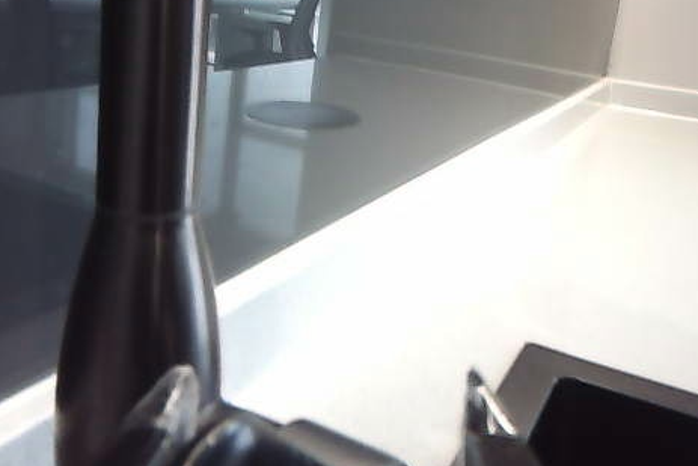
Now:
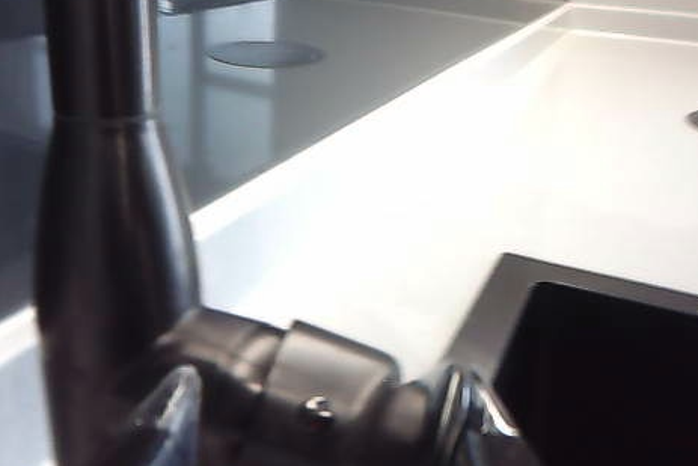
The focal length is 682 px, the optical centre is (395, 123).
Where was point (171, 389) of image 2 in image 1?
on the gripper
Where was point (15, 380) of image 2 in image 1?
[28, 454]
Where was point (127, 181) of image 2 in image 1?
[161, 276]
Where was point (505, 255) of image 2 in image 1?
[530, 346]
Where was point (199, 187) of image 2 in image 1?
[228, 259]
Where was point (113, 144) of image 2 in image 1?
[150, 240]
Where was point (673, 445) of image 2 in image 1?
out of view
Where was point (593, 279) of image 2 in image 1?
[622, 379]
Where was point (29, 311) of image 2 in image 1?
[52, 383]
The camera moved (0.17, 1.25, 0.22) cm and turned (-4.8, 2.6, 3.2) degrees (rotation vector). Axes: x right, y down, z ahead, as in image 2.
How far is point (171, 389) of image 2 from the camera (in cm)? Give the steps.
Match in image 1: it moves with the camera, so can't triangulate
Estimated depth ≈ 8.9 cm
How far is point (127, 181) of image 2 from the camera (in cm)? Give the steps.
Match in image 1: (161, 276)
Lens distortion: small
With the camera's turn undone = (161, 276) rotated by (4.8, -2.6, -3.2) degrees = (137, 233)
Disparity in y = 233 - 181 = 52 px
Pixels from centre = 233 - 123 = 110 px
Depth = (focal length · move down - pixels from centre · move ahead) / disparity = (682 · 1.25 - 110 · 0.22) / 52 = (852.5 - 24.2) / 52 = 828.3 / 52 = 15.9 cm
